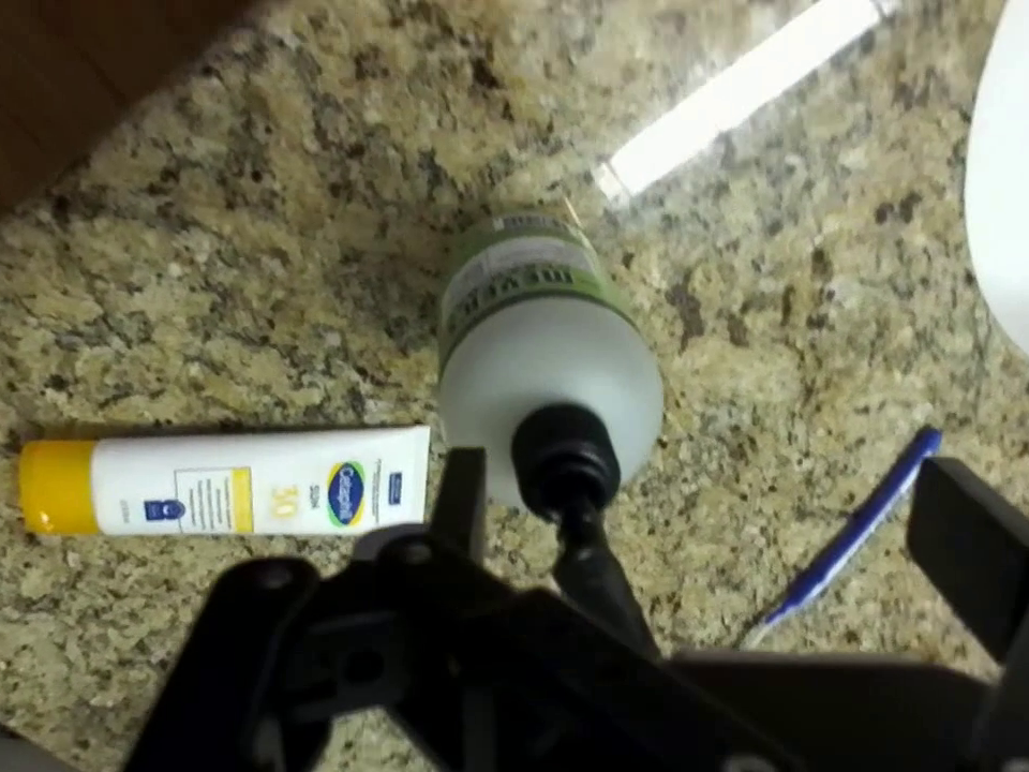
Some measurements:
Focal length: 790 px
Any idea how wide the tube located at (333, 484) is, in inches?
About 1.8in
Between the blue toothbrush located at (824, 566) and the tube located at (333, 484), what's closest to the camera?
The tube
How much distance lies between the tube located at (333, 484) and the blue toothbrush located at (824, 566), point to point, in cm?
About 26.1cm
